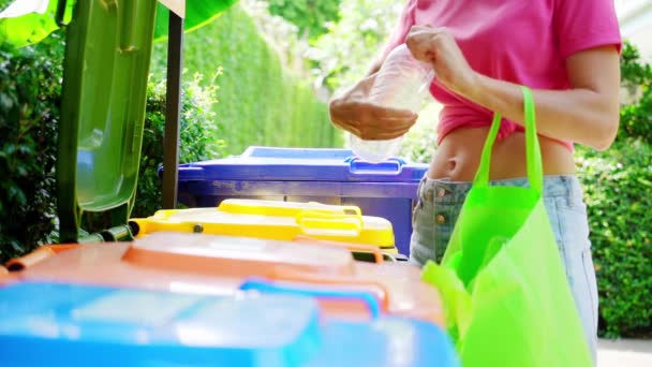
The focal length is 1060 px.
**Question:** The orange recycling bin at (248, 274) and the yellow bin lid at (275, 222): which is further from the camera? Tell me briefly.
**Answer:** Farther: the yellow bin lid

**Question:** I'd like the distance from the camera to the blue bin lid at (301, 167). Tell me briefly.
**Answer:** About 10.6 feet.

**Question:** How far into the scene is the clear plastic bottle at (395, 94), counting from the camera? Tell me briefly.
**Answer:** Estimated at 8.0 feet.

